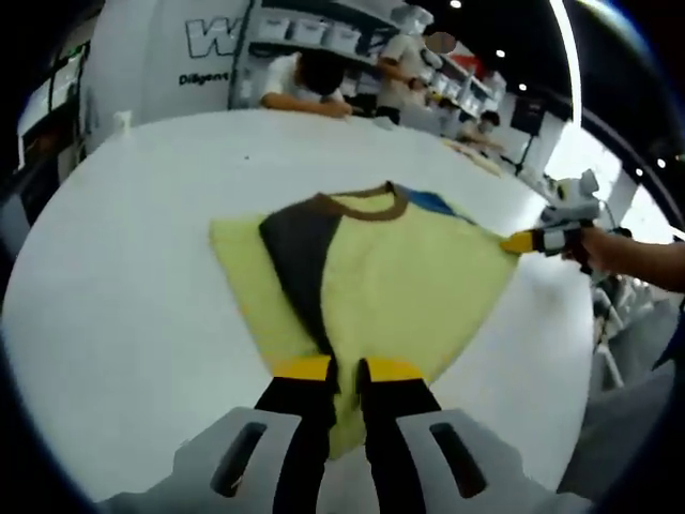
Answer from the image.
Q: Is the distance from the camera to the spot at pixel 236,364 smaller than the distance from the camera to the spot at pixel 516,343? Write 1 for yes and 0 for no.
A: 1
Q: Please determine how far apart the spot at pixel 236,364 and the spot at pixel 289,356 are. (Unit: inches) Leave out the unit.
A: 1.5
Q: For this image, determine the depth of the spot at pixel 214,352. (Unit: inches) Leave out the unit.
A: 5.1
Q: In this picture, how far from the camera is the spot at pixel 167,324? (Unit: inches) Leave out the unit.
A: 5.1
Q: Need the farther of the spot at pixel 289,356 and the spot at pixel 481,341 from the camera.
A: spot at pixel 481,341
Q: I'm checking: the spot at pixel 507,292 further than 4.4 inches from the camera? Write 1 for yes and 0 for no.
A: 1
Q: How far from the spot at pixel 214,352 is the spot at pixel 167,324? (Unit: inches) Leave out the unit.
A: 1.9
